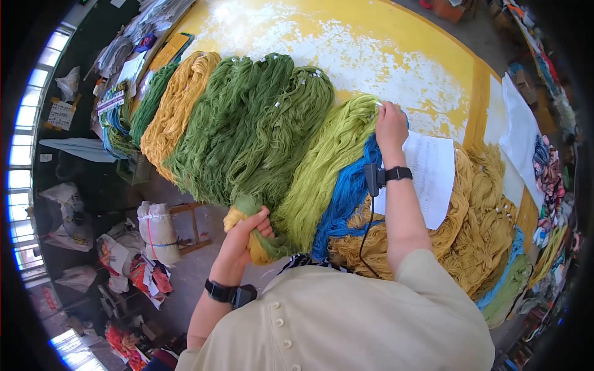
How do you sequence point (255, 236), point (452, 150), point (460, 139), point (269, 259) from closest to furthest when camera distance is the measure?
point (255, 236)
point (269, 259)
point (452, 150)
point (460, 139)

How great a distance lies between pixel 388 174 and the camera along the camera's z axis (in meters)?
0.36

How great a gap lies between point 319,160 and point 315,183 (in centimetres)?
6.6

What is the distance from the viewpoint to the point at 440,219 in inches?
14.98

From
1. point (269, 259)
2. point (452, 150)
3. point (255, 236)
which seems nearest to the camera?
point (255, 236)

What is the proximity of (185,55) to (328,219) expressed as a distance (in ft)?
3.35

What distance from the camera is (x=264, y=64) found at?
1.713ft

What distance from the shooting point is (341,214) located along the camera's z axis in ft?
1.78

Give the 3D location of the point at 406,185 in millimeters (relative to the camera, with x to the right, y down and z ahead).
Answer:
(211, -5, 333)

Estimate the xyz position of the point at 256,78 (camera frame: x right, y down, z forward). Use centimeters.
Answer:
(-13.4, -34.0, 51.1)

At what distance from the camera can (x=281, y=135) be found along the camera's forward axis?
1.668ft

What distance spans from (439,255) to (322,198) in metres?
0.42

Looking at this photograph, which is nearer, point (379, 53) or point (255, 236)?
point (255, 236)

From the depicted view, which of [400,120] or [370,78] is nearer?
[400,120]

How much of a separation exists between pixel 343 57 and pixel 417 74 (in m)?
0.30

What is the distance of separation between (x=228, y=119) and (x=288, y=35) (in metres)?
0.46

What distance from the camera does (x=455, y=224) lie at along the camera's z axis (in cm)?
42.1

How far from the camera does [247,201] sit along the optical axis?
0.36m

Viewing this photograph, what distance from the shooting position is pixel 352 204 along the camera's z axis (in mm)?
527

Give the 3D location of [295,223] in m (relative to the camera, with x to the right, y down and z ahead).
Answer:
(-0.012, 0.101, 0.532)

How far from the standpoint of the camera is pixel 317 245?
0.55 meters

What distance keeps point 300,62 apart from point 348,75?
0.18m

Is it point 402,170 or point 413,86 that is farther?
point 413,86
